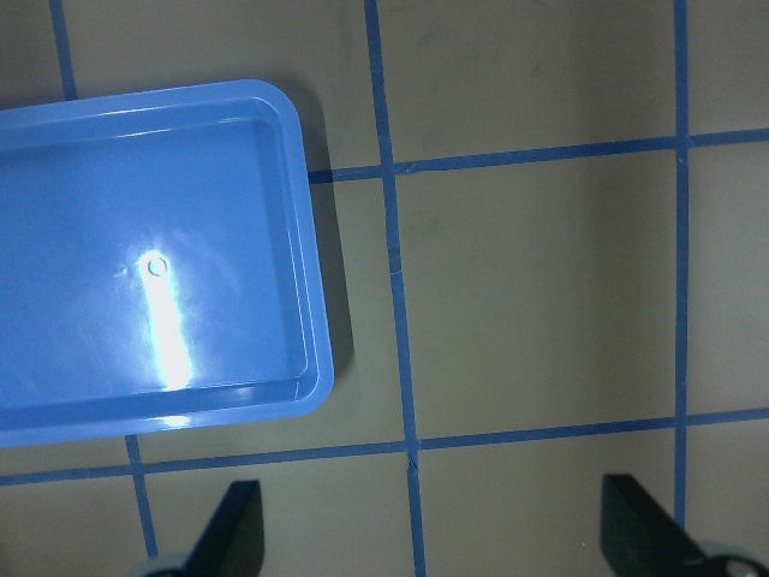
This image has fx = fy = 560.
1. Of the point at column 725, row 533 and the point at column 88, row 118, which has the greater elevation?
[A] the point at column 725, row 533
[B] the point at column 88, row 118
B
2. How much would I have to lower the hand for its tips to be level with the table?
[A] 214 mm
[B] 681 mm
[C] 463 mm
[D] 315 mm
D
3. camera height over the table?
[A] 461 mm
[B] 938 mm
A
